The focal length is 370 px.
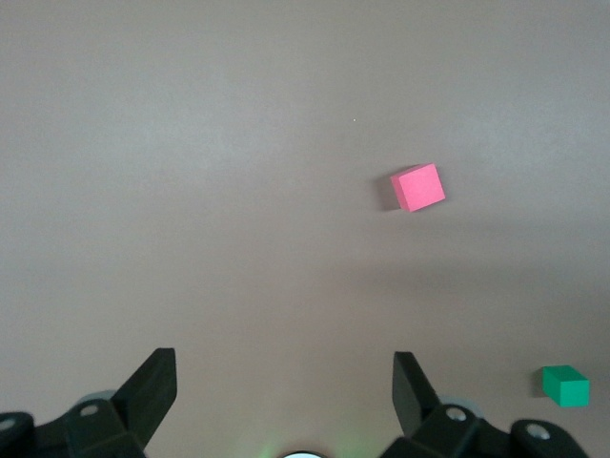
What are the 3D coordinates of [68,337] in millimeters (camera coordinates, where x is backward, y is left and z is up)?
(-689, 451, -196)

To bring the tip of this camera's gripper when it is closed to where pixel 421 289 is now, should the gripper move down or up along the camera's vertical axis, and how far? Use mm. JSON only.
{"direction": "down", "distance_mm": 40}

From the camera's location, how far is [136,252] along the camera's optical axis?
0.661 meters

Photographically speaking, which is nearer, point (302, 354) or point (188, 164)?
point (188, 164)

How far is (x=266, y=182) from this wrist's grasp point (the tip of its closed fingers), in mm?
500

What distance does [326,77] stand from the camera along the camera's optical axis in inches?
23.97

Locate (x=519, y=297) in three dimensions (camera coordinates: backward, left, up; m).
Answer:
(-0.665, -0.384, -0.116)

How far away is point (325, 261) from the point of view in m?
0.659

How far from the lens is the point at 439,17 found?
0.592 m

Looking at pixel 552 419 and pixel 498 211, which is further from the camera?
pixel 552 419

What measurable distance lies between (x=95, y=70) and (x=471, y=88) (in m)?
0.625

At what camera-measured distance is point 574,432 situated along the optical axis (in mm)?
706

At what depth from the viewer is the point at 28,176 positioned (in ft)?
2.098

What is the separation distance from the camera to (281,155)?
630 mm

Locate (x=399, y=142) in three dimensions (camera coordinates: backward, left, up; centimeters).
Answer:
(-62.4, -15.5, 15.3)

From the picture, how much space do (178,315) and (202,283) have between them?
3.03 inches

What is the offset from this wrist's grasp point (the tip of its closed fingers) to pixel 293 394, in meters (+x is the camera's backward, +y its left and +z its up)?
(-0.537, 0.018, -0.245)

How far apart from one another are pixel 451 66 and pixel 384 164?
191mm

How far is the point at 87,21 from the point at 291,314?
0.599m

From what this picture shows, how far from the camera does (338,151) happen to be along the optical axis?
0.628 metres

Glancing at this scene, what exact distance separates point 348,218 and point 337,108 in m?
0.187

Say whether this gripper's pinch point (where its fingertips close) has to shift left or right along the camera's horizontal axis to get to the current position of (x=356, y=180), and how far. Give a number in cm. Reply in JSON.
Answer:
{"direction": "right", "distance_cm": 9.4}

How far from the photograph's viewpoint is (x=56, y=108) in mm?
620

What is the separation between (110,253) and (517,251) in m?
0.728
